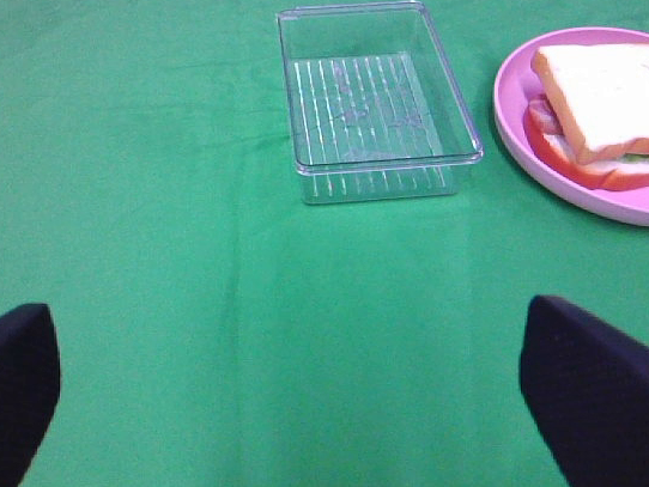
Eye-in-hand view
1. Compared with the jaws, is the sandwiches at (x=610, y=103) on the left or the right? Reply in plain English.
With the gripper as reference, the sandwiches at (x=610, y=103) sits to the right.
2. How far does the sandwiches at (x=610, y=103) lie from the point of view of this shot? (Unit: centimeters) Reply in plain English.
Relative to the camera, the sandwiches at (x=610, y=103) sits at a depth of 46 centimetres.
